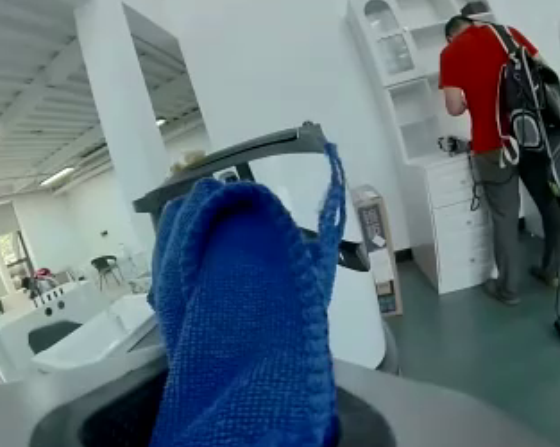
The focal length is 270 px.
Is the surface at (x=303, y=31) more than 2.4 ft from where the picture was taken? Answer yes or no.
yes
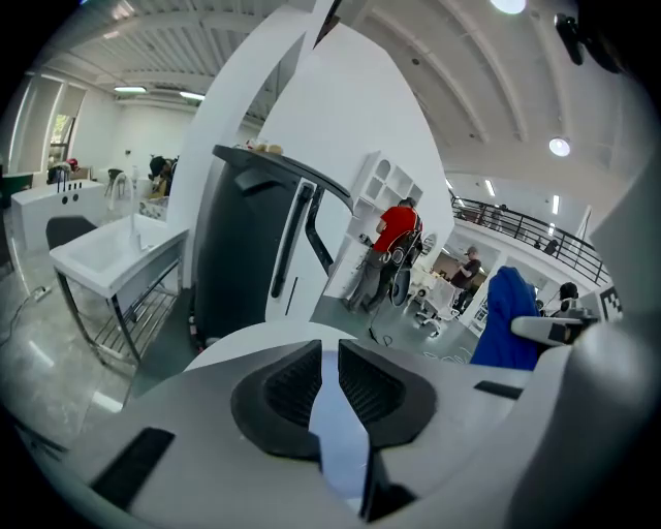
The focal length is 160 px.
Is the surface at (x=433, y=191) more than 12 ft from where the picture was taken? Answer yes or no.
no
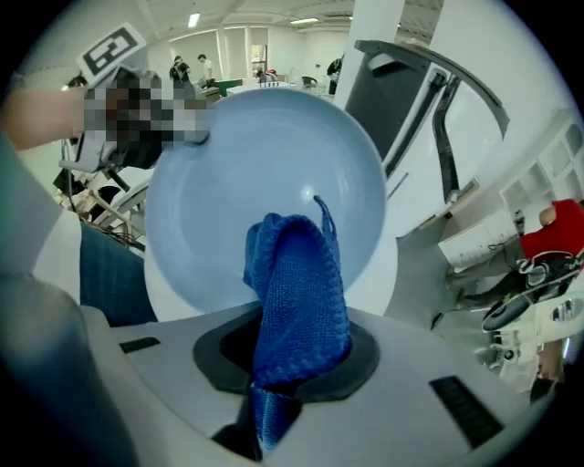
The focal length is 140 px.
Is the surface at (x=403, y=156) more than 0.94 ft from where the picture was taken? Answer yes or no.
yes
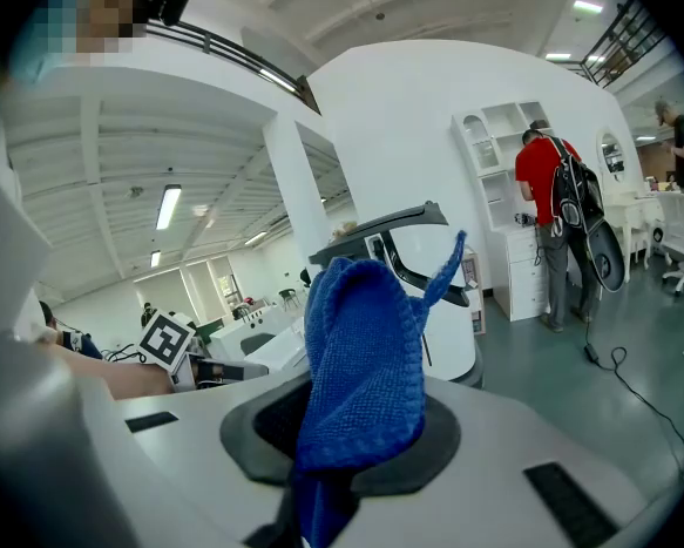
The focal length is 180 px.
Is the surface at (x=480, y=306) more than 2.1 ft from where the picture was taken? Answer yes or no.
yes
